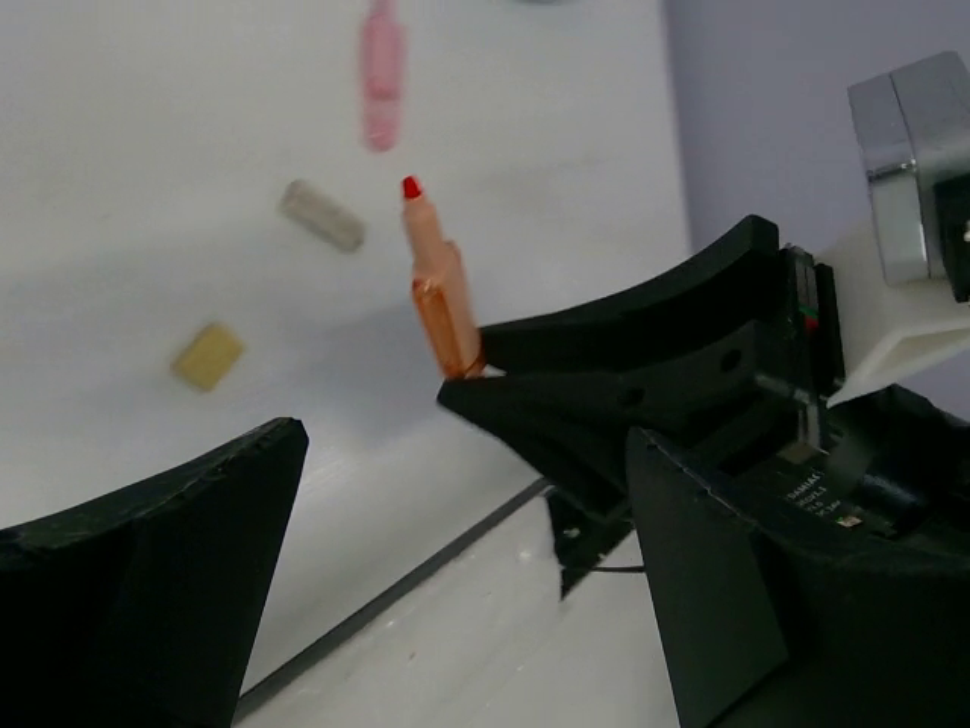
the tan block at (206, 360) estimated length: 3.5 cm.
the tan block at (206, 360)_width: 2.3 cm.
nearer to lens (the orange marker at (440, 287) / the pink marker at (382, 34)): The orange marker.
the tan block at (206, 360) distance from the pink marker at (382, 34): 24.1 cm.
